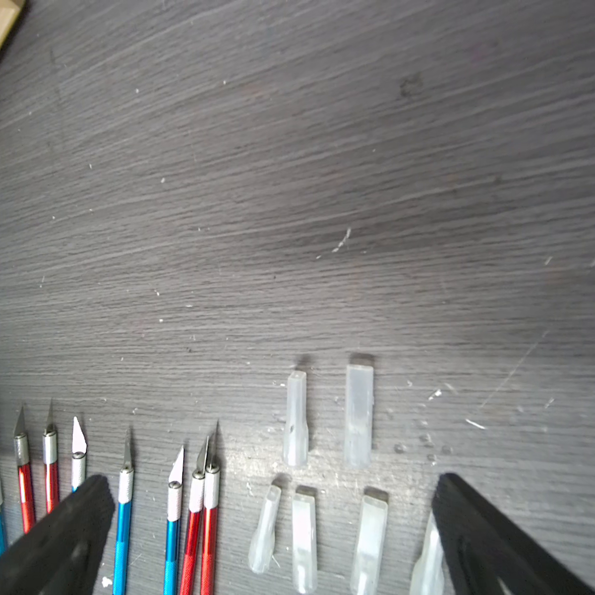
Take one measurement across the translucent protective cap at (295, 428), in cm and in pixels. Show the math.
True size: about 4.3 cm
Edge pixels: (295, 371), (295, 466)
Size in the image = 466 - 371 = 95 px
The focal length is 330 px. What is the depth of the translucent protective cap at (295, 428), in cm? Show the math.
Depth = focal length * true size / size in the image = 330 * 4.3 / 95 = 14.9 cm
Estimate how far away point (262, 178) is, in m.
0.161
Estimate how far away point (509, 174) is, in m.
0.123
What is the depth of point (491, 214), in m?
0.127
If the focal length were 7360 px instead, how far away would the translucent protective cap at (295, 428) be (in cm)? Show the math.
Depth = focal length * true size / size in the image = 7360 * 4.3 / 95 = 333.1 cm
